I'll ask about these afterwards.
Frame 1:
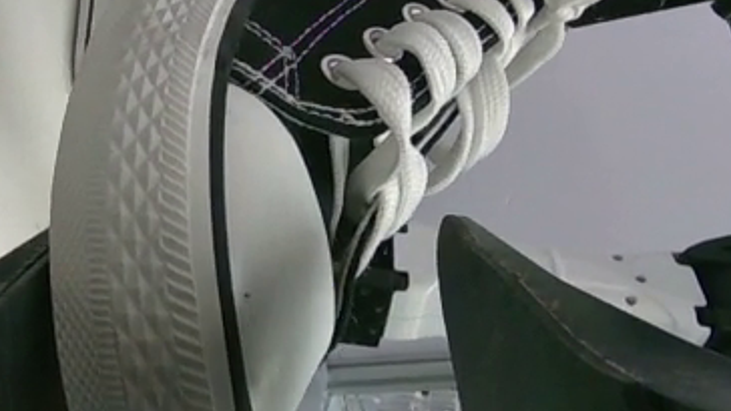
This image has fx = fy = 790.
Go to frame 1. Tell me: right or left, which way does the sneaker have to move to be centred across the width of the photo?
Right
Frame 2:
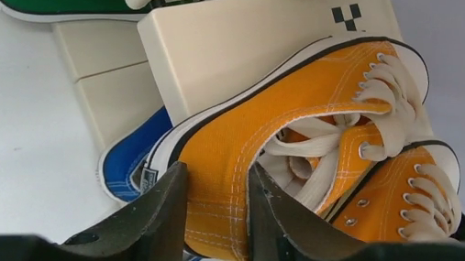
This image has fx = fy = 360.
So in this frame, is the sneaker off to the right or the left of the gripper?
Right
